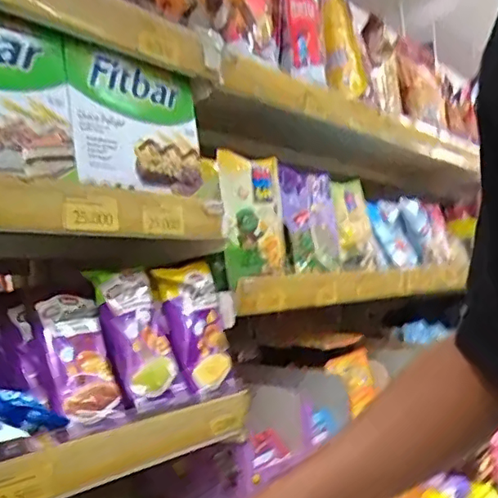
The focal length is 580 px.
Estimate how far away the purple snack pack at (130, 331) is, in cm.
54.4
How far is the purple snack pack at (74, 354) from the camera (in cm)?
50.7
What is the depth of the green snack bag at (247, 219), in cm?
65.9
